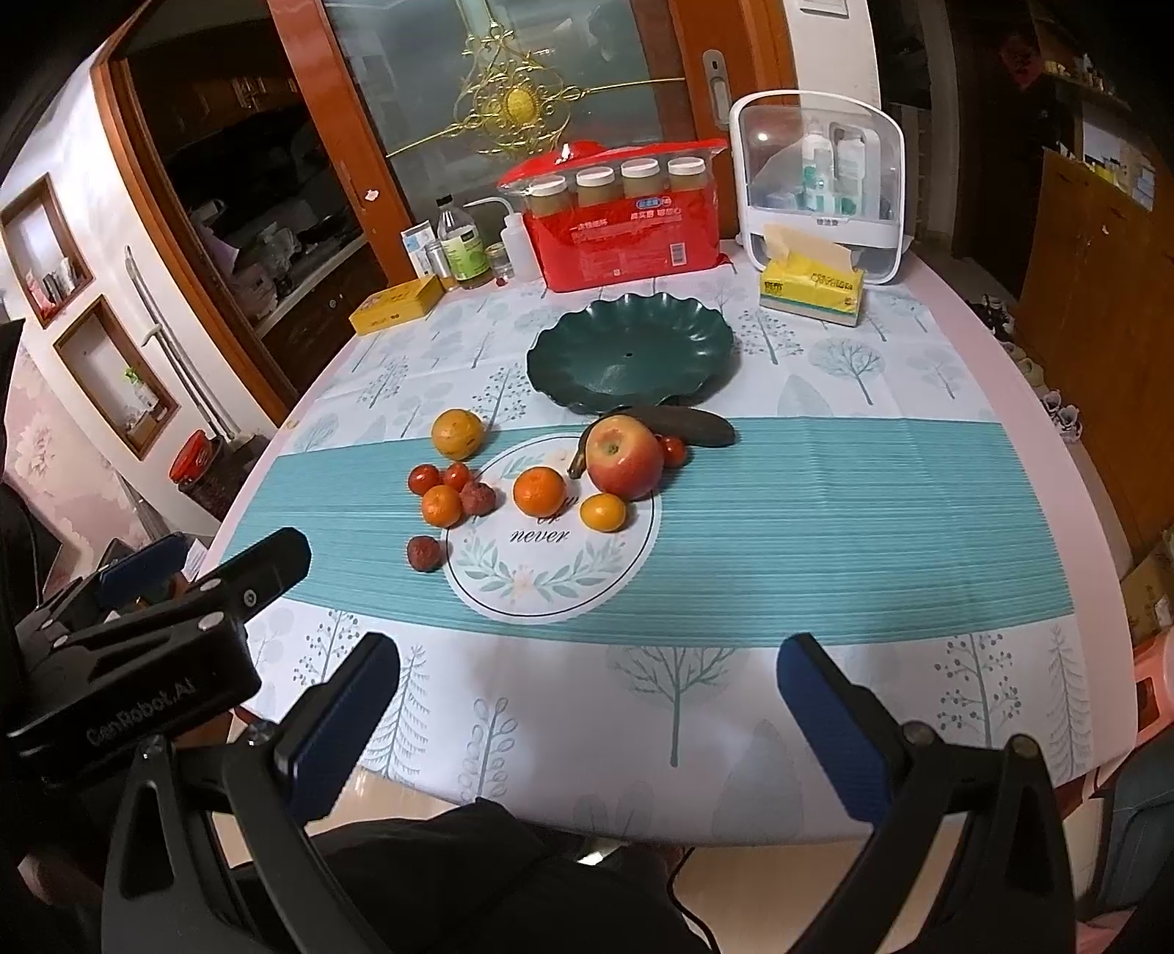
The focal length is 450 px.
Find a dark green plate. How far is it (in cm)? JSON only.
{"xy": [633, 349], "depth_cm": 51.2}
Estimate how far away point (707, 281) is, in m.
0.602
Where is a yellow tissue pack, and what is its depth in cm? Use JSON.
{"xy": [808, 276], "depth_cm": 46.4}
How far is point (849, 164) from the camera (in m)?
0.432
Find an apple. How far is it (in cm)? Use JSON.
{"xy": [625, 459], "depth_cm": 35.1}
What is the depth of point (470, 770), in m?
0.272
